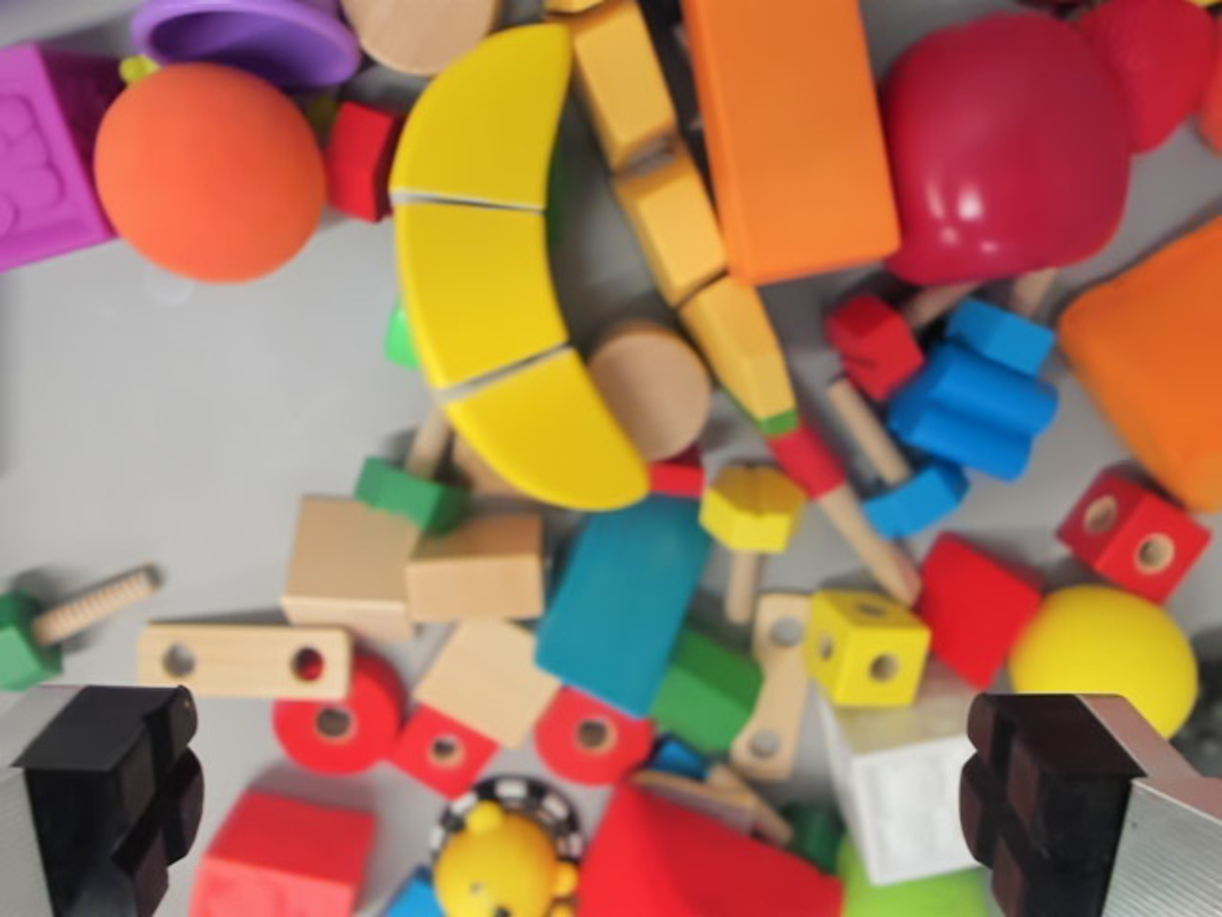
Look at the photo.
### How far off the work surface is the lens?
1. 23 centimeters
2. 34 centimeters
2

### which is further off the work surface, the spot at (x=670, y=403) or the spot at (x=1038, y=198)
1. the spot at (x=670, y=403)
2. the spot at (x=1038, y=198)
2

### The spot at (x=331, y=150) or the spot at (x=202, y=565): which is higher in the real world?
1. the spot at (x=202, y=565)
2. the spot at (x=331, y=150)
2

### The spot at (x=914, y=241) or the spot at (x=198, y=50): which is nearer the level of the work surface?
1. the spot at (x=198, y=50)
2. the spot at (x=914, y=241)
1

